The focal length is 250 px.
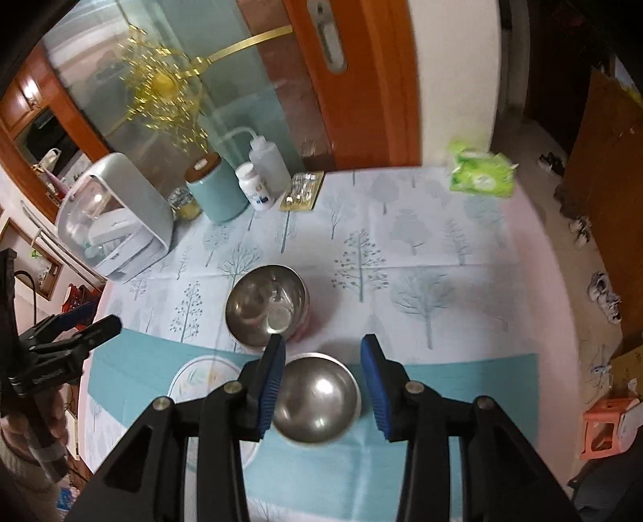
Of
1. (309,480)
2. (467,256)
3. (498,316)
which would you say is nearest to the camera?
(309,480)

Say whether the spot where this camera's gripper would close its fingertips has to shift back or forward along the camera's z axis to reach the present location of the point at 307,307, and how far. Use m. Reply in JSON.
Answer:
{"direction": "forward", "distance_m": 0.167}

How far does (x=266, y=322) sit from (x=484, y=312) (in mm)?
314

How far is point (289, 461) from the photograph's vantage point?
261mm

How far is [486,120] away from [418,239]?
0.988ft

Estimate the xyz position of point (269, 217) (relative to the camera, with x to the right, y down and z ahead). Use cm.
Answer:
(-10.7, -12.0, 48.4)

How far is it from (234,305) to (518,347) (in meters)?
0.41

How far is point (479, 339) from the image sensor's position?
0.911 ft

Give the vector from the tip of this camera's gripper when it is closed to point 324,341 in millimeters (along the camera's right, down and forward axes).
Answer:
(1, 53, 206)

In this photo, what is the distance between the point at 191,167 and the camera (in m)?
0.44

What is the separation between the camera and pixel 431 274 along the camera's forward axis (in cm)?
34.1

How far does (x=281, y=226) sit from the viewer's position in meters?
0.46

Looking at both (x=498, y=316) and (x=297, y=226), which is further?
(x=297, y=226)

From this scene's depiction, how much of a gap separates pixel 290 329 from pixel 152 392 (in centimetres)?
34.2

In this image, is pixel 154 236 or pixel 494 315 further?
pixel 154 236

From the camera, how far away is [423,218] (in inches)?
15.45

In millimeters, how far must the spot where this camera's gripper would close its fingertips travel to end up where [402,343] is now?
212

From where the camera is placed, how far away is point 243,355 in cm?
35.3

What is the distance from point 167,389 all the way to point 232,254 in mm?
294

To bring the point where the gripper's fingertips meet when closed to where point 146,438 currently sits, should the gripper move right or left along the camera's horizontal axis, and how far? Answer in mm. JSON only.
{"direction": "left", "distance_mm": 54}

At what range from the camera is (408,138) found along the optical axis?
1.348 ft

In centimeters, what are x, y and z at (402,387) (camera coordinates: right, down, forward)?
(2.9, 4.0, 7.9)

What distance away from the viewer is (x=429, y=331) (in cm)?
30.4

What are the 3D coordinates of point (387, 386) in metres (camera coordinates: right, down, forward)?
(0.023, 0.039, 0.080)

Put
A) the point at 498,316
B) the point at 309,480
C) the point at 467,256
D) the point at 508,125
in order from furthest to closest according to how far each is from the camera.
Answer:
the point at 508,125
the point at 467,256
the point at 498,316
the point at 309,480

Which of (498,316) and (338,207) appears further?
(338,207)

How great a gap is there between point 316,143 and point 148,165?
0.52 metres
